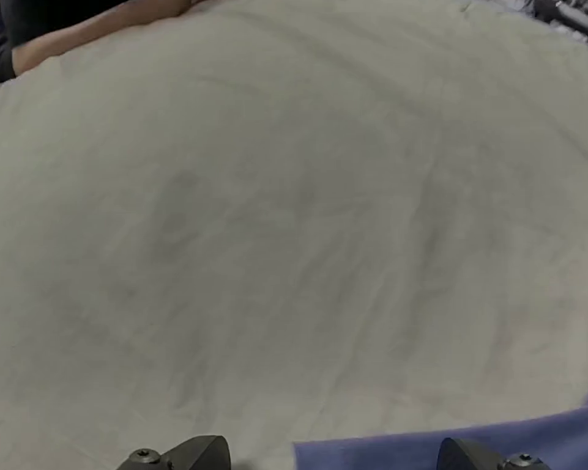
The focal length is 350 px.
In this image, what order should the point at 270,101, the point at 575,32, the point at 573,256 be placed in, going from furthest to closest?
the point at 575,32
the point at 270,101
the point at 573,256

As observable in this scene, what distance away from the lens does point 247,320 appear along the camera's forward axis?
0.532 feet

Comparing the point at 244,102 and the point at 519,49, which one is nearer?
the point at 244,102

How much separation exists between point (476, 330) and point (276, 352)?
0.322 feet

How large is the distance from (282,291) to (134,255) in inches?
3.56

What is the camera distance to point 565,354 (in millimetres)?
136

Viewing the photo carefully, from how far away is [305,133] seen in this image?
0.845ft

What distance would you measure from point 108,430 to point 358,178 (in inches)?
7.89

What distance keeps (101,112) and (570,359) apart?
0.42m

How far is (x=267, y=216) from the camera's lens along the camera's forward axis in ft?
0.67

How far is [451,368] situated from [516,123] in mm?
262

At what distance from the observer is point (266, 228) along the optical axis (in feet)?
0.65

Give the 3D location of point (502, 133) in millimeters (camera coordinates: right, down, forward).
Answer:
(179, -96, 265)

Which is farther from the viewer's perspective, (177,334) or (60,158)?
(60,158)

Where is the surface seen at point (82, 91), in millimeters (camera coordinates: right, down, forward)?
(-254, -179, 355)

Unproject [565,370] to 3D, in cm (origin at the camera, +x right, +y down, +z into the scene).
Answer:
(13.7, 6.5, 13.0)

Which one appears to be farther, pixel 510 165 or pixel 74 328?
pixel 510 165

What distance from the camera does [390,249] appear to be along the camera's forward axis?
184 millimetres

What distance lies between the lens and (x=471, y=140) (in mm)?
254

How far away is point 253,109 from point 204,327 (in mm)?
195

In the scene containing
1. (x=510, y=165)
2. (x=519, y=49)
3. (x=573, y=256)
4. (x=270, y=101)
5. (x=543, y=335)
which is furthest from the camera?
(x=519, y=49)

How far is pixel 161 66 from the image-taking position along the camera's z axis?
1.217ft

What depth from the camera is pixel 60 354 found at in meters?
0.15
